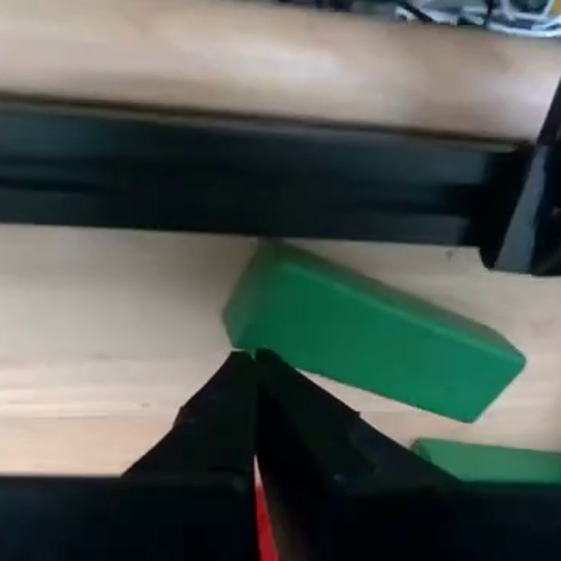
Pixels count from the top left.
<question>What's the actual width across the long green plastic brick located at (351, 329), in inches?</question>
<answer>1.0 inches.</answer>
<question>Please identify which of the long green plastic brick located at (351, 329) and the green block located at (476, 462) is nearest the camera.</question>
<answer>The long green plastic brick.</answer>
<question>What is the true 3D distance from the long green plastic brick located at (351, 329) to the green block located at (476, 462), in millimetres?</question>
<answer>76 millimetres.</answer>
